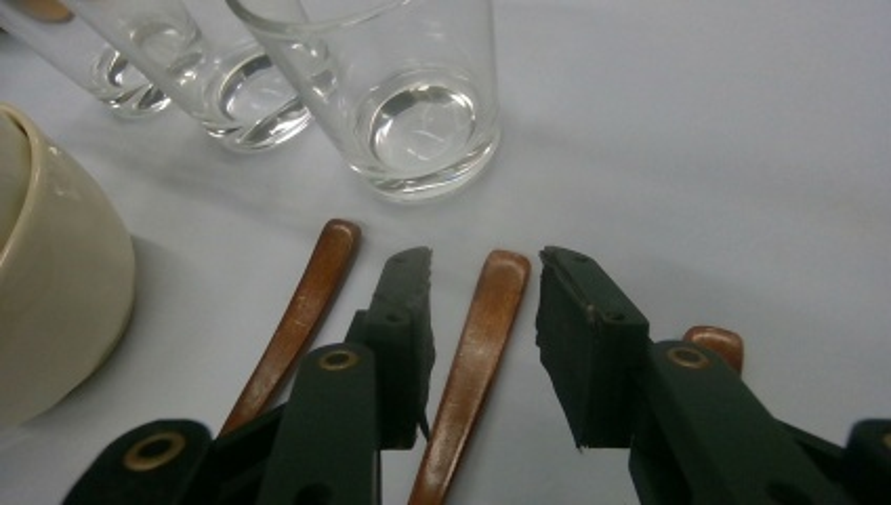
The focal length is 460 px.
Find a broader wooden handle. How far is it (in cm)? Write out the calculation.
Position in the image: (499, 285)
Edge pixels: (449, 374), (487, 387)
Size in the image = sqrt((487 - 449)**2 + (387 - 374)**2) = 40 px
Physical size ~ 1.2 cm
Depth = focal length * physical size / size in the image = 460 * 1.2 / 40 = 13.8 cm
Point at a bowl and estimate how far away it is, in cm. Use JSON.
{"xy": [66, 253], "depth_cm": 13.8}
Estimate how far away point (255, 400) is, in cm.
15.2
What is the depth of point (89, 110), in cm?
25.4
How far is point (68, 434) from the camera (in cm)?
16.6
